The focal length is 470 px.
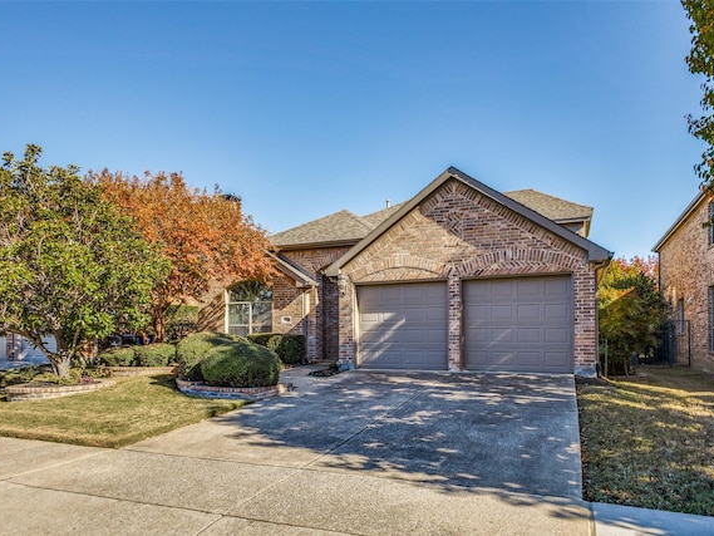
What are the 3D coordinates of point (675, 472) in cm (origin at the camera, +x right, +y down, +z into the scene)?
(345, 222, 517)

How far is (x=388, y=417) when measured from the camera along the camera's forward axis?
779 centimetres

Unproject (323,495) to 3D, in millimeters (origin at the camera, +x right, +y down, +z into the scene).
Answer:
(-329, 2204, 4570)

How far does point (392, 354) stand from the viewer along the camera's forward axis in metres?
13.9

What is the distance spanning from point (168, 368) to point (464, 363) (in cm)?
844

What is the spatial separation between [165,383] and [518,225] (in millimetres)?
9942

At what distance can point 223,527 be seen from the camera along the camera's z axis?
154 inches

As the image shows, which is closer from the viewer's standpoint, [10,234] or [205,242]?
[10,234]

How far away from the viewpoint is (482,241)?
12.9 m

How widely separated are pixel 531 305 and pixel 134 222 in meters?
10.9

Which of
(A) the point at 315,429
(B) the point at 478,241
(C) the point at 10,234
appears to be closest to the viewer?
(A) the point at 315,429

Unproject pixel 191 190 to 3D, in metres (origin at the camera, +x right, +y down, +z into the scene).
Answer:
(-5.26, -2.48, 14.89)

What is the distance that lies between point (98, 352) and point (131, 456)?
1110 centimetres

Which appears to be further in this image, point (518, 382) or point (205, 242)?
point (205, 242)

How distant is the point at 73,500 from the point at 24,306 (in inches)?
269

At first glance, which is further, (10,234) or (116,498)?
(10,234)

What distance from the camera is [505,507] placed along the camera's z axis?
168 inches

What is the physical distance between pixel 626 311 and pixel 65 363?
1473 cm

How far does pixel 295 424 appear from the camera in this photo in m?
7.52

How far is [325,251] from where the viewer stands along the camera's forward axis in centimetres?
1751

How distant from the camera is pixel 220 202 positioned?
15.2 metres

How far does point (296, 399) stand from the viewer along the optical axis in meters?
9.49

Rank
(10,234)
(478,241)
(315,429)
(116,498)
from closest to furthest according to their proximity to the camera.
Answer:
(116,498), (315,429), (10,234), (478,241)
